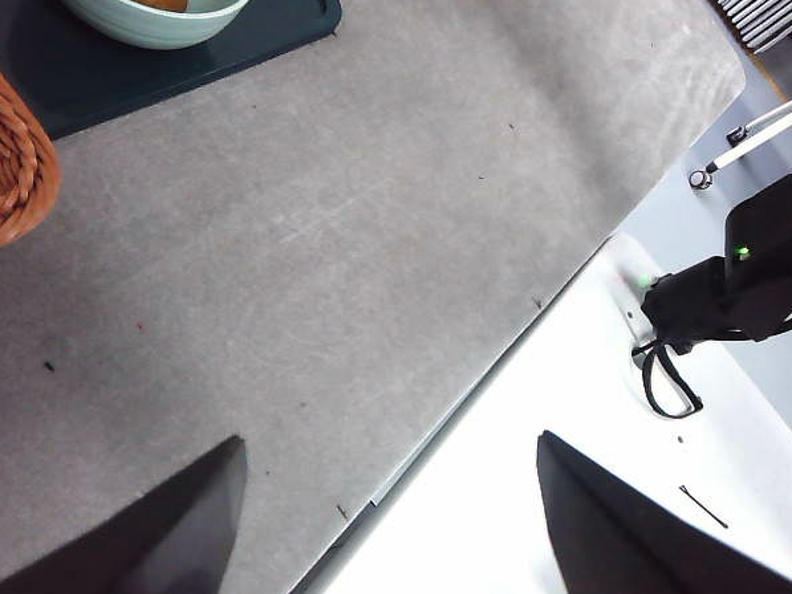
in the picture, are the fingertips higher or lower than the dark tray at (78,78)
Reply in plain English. The fingertips are lower in the picture.
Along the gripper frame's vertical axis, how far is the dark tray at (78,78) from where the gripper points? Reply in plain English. The vertical component of the dark tray's offset from the gripper axis, in the wrist image, is 2.8 inches up.
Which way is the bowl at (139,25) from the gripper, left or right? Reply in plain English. To center on the bowl, the arm must translate left.
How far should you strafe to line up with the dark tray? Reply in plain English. To be in line with the dark tray, the fingertips should slide 6.7 inches to the left.
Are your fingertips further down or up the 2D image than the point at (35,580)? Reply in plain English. In the 2D image, the fingertips appear further up.
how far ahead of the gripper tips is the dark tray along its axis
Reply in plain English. The approach depth from the fingertips to the dark tray is about 9.5 inches.
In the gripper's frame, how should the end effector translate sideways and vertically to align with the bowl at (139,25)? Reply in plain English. Aligning the claw with the bowl at (139,25) in the gripper's frame takes 5.0 inches to the left and 3.8 inches up.
